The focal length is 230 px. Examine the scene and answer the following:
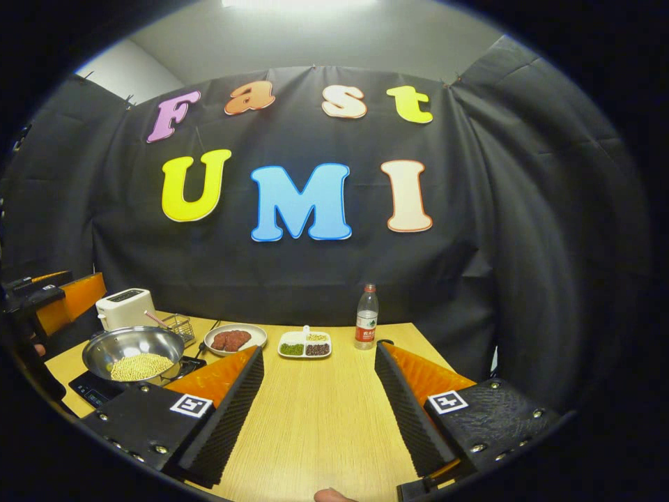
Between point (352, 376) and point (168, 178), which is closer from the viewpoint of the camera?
point (352, 376)

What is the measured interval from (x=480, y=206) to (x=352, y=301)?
0.602 meters

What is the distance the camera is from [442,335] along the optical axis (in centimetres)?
71.4

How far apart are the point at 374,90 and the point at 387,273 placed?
826mm

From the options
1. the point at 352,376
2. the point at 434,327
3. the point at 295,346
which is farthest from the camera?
the point at 434,327

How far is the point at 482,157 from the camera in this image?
2.092 ft

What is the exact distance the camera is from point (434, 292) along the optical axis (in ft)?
2.409

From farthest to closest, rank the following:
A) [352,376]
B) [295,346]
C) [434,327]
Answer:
1. [434,327]
2. [295,346]
3. [352,376]

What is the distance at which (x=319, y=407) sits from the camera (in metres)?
0.351

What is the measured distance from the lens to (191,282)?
2.423 ft

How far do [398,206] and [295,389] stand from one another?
0.675 meters

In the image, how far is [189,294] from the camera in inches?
29.27

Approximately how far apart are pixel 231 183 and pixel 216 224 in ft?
0.582

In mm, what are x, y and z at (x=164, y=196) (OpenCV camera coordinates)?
(-690, -260, 695)

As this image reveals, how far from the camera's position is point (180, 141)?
67.5 cm

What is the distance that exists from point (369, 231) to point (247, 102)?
766mm

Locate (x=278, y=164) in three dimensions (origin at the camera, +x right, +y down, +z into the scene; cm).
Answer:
(-18.6, -33.9, 69.7)

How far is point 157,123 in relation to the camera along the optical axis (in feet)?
2.131

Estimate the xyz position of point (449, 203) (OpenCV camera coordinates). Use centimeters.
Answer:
(41.1, -19.3, 70.8)

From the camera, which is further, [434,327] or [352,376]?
[434,327]

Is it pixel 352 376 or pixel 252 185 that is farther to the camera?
pixel 252 185

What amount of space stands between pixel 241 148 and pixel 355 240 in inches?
21.96

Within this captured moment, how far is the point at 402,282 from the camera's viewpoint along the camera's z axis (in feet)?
2.418
